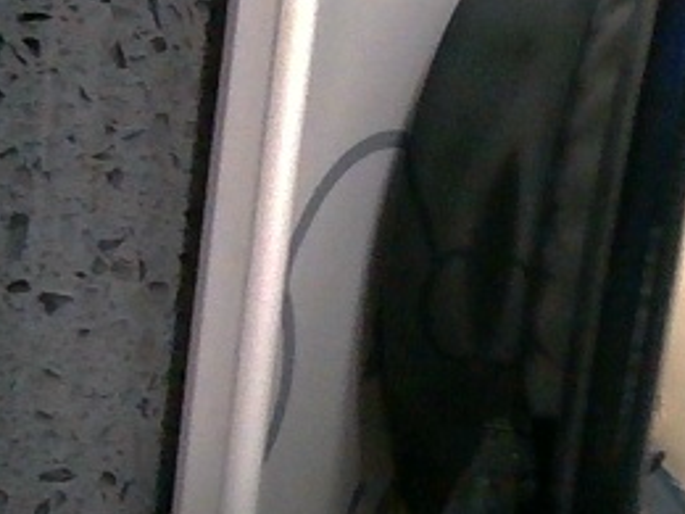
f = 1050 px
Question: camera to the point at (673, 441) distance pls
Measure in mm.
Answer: 146

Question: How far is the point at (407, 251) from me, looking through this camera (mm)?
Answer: 134

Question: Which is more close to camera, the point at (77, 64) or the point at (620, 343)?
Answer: point at (620, 343)

